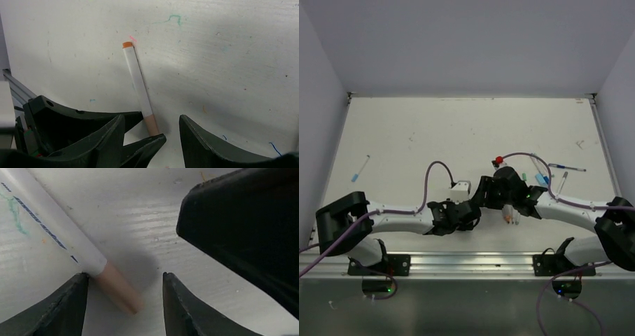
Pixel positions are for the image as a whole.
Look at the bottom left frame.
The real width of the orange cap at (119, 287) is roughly 1.3 centimetres.
